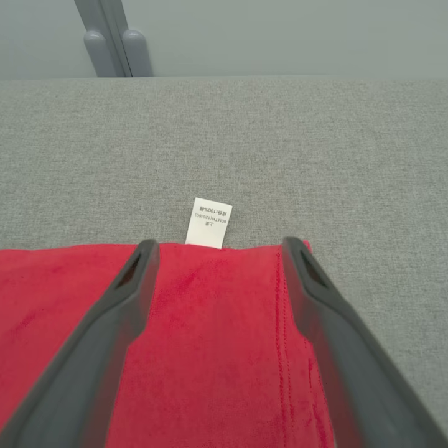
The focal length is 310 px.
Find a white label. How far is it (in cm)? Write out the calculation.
Pixel: (209, 223)
Endpoints: (204, 245), (213, 201)
Apparent span = √((213 − 204)² + (245 − 201)²) = 45 px
Physical span ≈ 3.2 cm
Distance = focal length × physical span ÷ apparent span = 310 × 3.2 ÷ 45 = 22.0 cm
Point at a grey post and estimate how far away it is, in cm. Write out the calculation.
Pixel: (115, 43)
Endpoints: (85, 44), (138, 32)
Apparent span = √((138 − 85)² + (44 − 32)²) = 54 px
Physical span ≈ 9.8 cm
Distance = focal length × physical span ÷ apparent span = 310 × 9.8 ÷ 54 = 56.3 cm
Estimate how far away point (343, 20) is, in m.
0.49
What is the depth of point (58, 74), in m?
0.60
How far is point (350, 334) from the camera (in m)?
0.07
